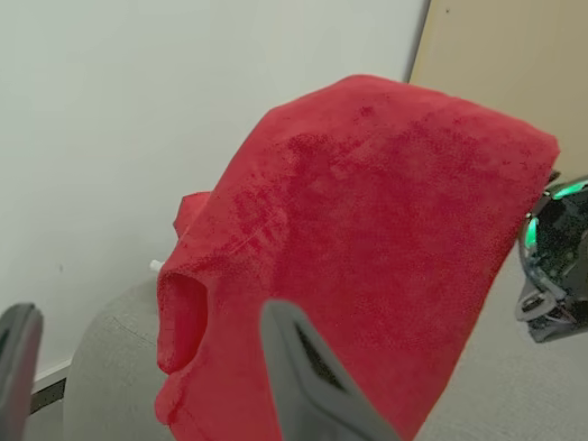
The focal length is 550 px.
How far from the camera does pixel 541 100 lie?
1.49 m

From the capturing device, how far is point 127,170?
33.75 inches

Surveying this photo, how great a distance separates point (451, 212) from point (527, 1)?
1.40 m

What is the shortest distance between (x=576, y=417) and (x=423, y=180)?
0.41 m

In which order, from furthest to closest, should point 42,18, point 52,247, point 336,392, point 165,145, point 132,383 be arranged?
point 165,145 > point 52,247 > point 42,18 > point 132,383 > point 336,392

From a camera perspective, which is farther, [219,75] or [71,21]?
[219,75]

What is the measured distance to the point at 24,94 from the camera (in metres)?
0.65

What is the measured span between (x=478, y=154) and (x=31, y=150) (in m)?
0.61

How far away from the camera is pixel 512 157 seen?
0.23 metres

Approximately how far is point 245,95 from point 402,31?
0.75 metres

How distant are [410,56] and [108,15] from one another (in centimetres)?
120.5

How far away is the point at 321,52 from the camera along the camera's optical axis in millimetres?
1311

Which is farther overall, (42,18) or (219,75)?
(219,75)

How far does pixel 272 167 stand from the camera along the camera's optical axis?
0.25 m

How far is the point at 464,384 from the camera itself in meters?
0.55

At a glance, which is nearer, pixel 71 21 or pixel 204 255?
pixel 204 255

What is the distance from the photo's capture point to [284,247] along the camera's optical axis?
0.826 ft

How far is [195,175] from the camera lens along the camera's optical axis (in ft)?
3.38

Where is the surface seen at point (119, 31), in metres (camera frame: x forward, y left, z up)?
(0.769, 0.244, 0.271)

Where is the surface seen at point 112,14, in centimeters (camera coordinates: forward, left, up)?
(75.0, 24.7, 29.0)

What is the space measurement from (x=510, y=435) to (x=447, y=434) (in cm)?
5.3

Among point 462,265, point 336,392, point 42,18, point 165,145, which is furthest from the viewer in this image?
point 165,145

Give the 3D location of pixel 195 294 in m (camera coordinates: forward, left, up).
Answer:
(0.266, 0.047, -0.036)
